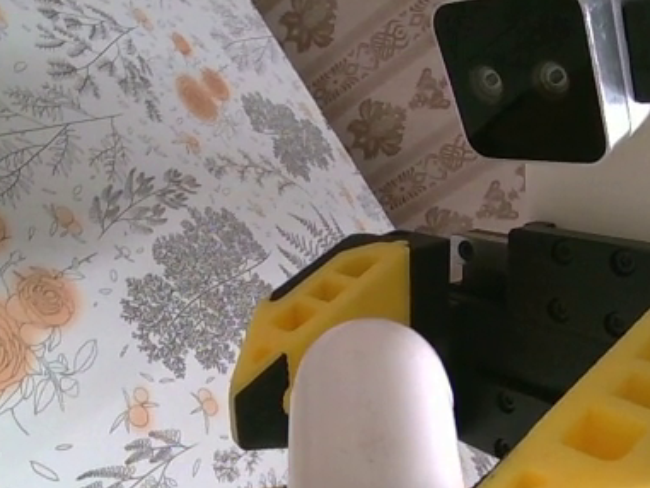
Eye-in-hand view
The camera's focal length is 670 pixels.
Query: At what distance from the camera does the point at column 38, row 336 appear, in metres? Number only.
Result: 0.291
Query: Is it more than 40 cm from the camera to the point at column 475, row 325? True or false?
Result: False.
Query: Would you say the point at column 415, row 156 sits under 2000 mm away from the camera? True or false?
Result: True.
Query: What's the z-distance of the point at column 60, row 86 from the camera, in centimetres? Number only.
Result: 39.0
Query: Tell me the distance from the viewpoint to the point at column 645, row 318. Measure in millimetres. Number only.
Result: 121
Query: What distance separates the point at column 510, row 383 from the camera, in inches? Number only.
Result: 7.1
